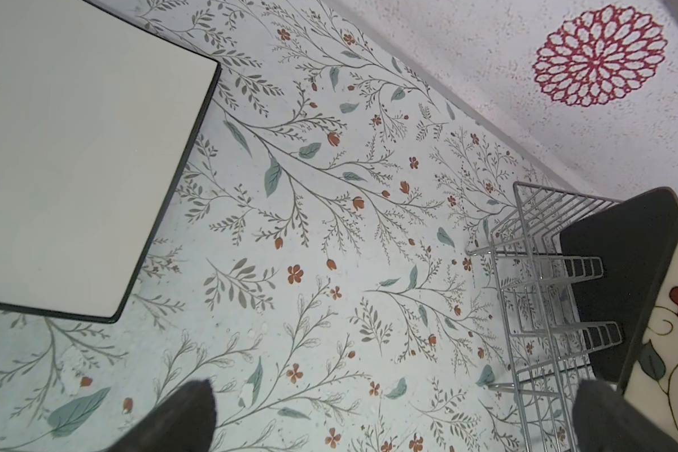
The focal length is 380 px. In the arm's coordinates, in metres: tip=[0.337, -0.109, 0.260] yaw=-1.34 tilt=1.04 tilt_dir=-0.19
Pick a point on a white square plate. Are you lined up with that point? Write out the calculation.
White square plate: at (20, 143)
Where the gripper would land if lowered straight down: (190, 387)
Offset right in the image: about -0.137 m
Offset up in the image: about 0.141 m
Image right, in the arm's axes = (cos(yaw), sin(yaw)) = (cos(-1.34), sin(-1.34)) = (0.229, -0.973)
Image up, in the arm's axes = (-sin(yaw), cos(yaw)) = (0.973, 0.229)
Move = offset right * image right + offset up * image up = -0.137 * (0.229, -0.973) + 0.141 * (0.973, 0.229) = (0.106, 0.166) m
Goal = tip + move = (0.337, -0.109) + (0.106, 0.166) = (0.443, 0.057) m
Distance to move = sqrt(0.106^2 + 0.166^2) = 0.197 m
Lined up (within 0.02 m)? 0.197 >= 0.02, so no
